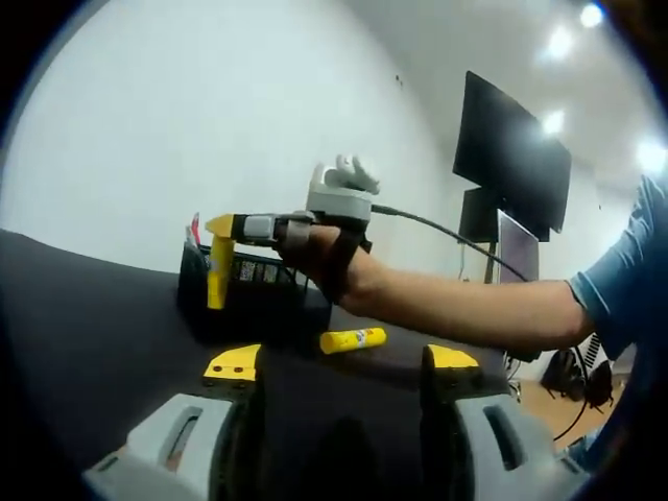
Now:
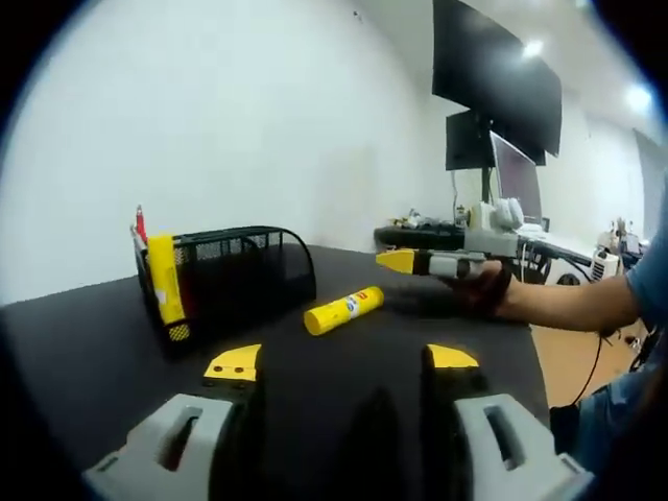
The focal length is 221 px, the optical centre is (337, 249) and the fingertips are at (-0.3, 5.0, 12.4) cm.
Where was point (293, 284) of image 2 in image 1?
[311, 313]
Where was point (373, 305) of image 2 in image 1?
[377, 341]
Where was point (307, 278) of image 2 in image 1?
[323, 310]
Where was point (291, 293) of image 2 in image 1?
[307, 322]
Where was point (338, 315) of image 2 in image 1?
[348, 342]
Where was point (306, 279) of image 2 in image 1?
[322, 311]
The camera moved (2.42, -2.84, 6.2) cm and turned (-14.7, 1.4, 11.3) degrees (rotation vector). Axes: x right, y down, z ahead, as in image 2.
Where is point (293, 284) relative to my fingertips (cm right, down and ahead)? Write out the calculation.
In image 1: (311, 313)
Lens distortion: too large to triangulate
Estimated depth ≈ 30.2 cm
Right of the camera ≈ -6.2 cm
Down from the camera ≈ 4.8 cm
From the fingertips = (right, down, depth) - fingertips = (-6.2, 4.8, 30.2) - (-0.3, 5.0, 12.4) = (-5.9, -0.2, 17.8) cm
Would the fingertips close on that exact spot? no
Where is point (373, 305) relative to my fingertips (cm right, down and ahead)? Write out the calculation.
In image 1: (377, 341)
Lens distortion: too large to triangulate
Estimated depth ≈ 27.5 cm
Right of the camera = (x - centre x) * depth / focal length = (373 - 337) * 27.5 / 221 = 4.5 cm
Down from the camera = (y - centre y) * depth / focal length = (305 - 249) * 27.5 / 221 = 7.0 cm
From the fingertips = (right, down, depth) - fingertips = (4.5, 7.0, 27.5) - (-0.3, 5.0, 12.4) = (4.8, 2.0, 15.1) cm
Would the fingertips close on that exact spot? no
